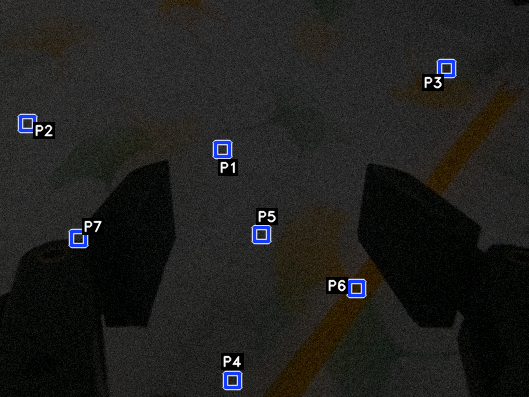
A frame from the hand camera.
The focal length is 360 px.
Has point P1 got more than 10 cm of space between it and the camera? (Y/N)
Y
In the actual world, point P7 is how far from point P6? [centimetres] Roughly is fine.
13 cm
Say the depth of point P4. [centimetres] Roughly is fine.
13 cm
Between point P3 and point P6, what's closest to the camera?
Point P6
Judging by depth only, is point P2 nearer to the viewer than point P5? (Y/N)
N
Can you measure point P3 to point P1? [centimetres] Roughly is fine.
16 cm
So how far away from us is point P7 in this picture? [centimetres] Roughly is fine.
16 cm
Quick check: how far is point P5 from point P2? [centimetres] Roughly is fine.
15 cm
